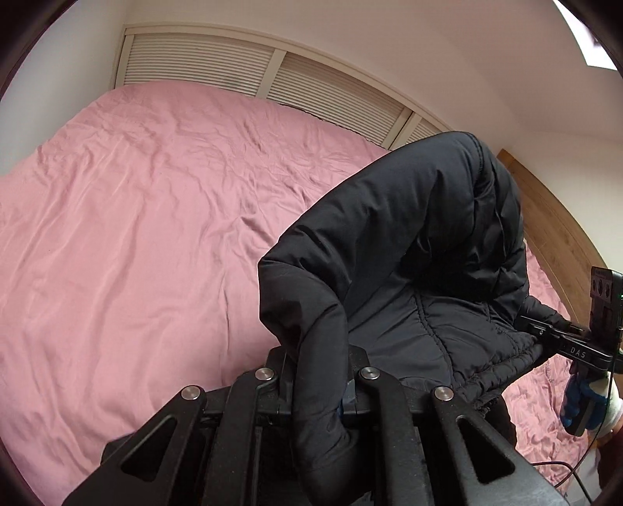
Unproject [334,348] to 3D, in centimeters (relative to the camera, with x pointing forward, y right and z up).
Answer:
(7.9, 0.7, -2.9)

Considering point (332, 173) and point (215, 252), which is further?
point (332, 173)

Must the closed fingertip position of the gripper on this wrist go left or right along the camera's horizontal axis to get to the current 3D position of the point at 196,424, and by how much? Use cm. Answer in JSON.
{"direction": "left", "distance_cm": 3.3}

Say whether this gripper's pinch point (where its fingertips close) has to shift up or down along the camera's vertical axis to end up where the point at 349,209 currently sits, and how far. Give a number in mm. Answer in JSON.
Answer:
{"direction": "up", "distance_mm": 63}

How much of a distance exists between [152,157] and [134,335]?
0.31 meters

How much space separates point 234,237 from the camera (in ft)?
1.00

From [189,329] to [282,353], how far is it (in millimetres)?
155

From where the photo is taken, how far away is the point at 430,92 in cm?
79.2

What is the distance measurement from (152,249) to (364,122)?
1042 mm

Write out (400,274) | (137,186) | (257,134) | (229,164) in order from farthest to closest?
(257,134) → (229,164) → (137,186) → (400,274)

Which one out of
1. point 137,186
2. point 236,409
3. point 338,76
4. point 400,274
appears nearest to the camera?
point 236,409

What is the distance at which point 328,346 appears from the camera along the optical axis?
79mm

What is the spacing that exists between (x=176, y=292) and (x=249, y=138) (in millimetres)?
431

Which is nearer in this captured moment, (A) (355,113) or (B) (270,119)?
(B) (270,119)

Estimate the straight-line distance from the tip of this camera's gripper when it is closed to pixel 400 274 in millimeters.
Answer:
88

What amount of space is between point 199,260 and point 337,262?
0.663 ft

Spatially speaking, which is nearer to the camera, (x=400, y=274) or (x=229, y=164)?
(x=400, y=274)

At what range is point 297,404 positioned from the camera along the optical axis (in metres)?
0.07

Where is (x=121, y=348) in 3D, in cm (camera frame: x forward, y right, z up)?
(15.4, -17.6, -7.6)

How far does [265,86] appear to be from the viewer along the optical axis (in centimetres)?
74.2

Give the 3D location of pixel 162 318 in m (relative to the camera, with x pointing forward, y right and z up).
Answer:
(0.194, -0.148, -0.052)

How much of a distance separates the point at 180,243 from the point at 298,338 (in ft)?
0.78

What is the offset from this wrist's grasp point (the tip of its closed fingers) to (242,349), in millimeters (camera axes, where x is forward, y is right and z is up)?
(85, -71, -48)

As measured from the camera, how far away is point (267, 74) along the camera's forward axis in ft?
2.31

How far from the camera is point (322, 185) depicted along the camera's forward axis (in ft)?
1.59

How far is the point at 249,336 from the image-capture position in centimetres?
22.7

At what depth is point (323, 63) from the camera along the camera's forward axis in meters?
0.69
